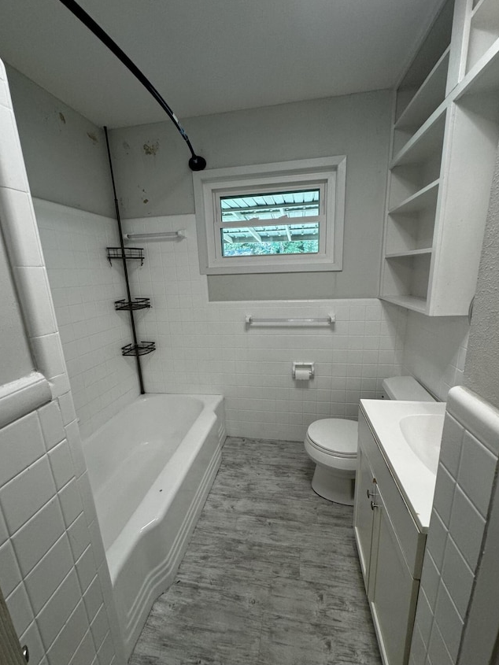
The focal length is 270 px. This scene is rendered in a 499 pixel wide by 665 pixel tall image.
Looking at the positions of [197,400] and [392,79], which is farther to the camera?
[197,400]

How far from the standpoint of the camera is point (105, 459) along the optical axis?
6.07 feet

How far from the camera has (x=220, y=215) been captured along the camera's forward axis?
206cm

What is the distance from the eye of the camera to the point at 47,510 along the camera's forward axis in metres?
0.64

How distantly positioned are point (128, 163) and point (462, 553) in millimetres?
2580

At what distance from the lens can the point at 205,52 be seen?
4.38 ft

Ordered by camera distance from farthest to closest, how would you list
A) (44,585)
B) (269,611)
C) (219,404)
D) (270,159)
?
(219,404) > (270,159) > (269,611) > (44,585)

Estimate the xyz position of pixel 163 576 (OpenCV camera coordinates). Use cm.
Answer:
(-40, 112, 124)

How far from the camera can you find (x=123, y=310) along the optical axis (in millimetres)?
2146

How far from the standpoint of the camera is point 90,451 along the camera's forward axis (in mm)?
1739

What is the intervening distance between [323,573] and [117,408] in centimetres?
169

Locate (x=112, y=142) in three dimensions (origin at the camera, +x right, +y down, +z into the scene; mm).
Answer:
(-1005, -1394, 1985)

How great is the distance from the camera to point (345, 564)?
1.33 meters

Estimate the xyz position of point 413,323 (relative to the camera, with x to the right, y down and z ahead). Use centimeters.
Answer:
(109, -6, 179)

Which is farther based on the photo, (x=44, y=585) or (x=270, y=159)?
(x=270, y=159)

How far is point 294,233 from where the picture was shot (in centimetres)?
199

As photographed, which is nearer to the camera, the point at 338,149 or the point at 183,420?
the point at 338,149

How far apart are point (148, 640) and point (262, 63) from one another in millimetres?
2710

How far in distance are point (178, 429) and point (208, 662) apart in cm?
136

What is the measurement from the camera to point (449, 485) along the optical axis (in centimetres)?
52

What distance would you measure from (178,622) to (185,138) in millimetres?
2431

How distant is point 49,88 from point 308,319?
2076mm

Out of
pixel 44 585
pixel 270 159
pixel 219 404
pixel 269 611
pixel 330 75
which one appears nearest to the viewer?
pixel 44 585
